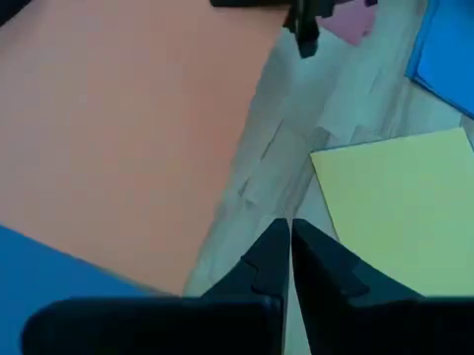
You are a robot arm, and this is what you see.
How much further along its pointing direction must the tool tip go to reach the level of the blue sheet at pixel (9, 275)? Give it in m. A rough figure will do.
0.10 metres
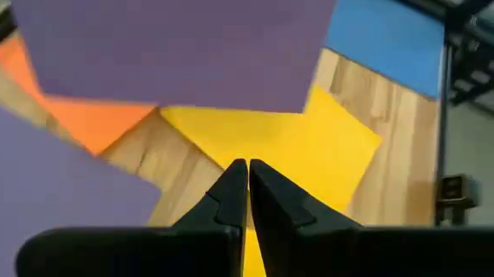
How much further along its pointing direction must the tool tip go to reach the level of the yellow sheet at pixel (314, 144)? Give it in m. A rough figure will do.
0.32 metres
